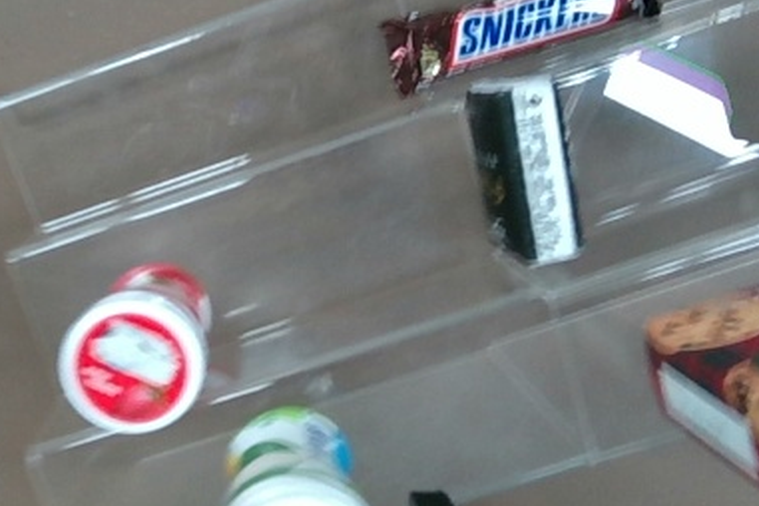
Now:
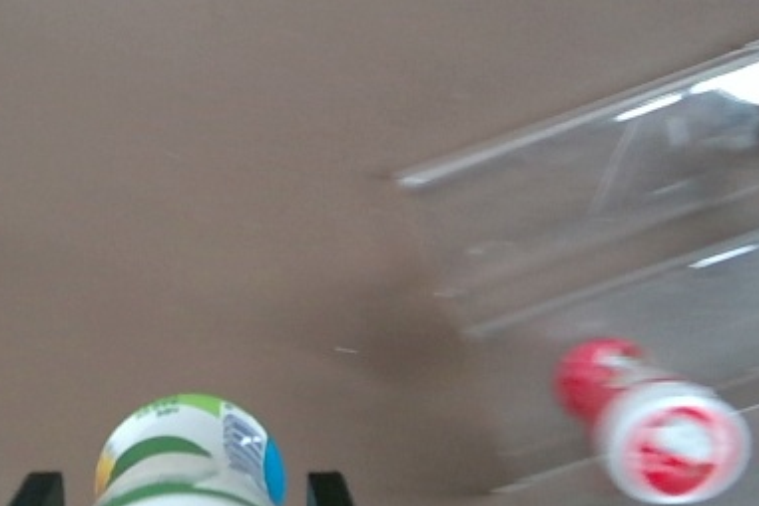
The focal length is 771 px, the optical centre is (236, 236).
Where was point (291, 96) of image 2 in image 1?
out of view
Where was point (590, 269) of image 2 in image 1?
[222, 209]
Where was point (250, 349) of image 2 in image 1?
out of view
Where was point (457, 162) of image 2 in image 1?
[71, 86]
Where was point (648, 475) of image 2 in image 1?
[97, 395]
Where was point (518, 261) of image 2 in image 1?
[144, 198]
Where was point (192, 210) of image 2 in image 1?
out of view
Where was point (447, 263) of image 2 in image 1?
[66, 199]
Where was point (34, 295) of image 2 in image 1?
out of view
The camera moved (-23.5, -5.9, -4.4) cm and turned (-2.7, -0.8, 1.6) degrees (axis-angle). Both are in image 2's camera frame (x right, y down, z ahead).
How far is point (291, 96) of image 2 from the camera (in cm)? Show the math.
Match in image 1: out of view, so can't triangulate
Depth by eye ≈ 48.8 cm
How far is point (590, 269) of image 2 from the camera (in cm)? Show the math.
Match in image 1: (222, 209)
Lens distortion: small
Corrected for the turn = (222, 209) rotated by (2.7, 0.8, -1.6) degrees = (231, 173)
Parallax in x = 231 - 590 = -359 px
Pixels from centre = 231 - 236 = -5 px
Depth = (focal length * move right - pixels from centre * move ahead) / parallax = (771 * (-23.5) - (-5) * (-4.4)) / (-359) = (-18118.5 - 22) / (-359) = -18140.5 / (-359) = 50.5 cm
